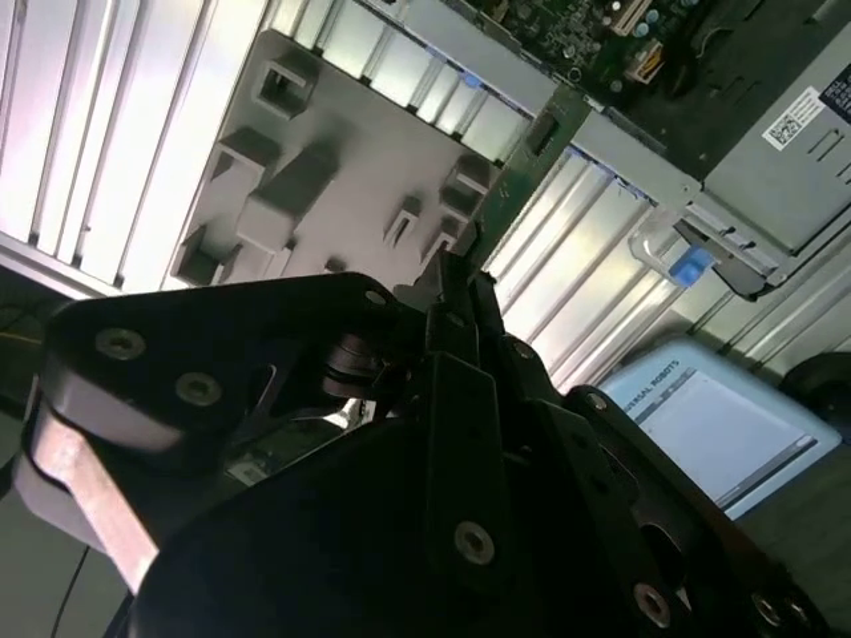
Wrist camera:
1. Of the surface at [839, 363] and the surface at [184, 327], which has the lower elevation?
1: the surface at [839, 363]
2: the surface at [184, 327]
1
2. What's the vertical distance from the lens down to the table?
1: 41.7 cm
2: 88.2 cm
1
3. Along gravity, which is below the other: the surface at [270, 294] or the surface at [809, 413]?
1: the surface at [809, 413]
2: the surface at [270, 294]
1
